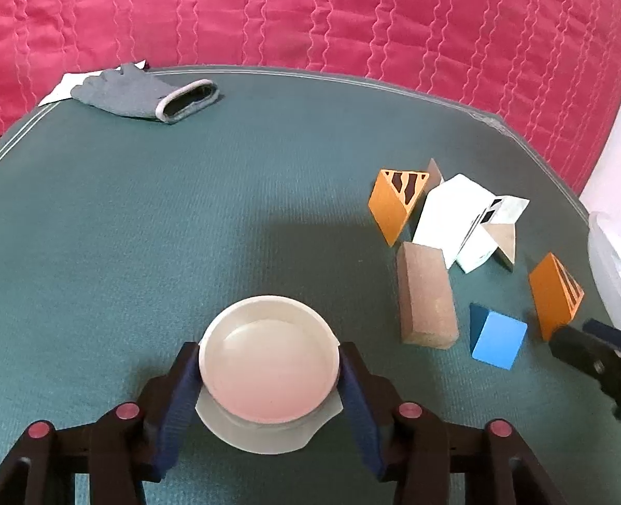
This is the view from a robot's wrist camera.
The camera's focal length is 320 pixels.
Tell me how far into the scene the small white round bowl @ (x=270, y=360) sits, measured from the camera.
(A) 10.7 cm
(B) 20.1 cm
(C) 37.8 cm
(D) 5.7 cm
A
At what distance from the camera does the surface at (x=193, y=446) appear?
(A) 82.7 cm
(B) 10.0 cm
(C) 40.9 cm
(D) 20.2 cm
B
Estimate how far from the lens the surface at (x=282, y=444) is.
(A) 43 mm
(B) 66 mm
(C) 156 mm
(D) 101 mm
D
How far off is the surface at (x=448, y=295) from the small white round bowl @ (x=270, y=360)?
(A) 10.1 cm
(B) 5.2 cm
A
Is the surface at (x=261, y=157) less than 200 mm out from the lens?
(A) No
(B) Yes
A
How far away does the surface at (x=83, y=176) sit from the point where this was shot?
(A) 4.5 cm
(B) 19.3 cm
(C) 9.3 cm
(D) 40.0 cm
B
